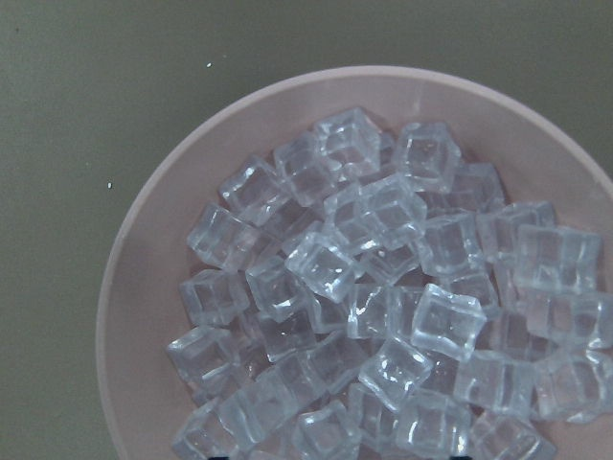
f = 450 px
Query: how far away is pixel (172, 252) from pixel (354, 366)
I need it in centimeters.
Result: Roughly 9.7 centimetres in a straight line.
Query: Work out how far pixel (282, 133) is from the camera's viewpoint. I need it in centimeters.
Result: 18.7 centimetres, roughly.
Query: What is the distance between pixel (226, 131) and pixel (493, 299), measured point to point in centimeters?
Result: Roughly 13.1 centimetres in a straight line.
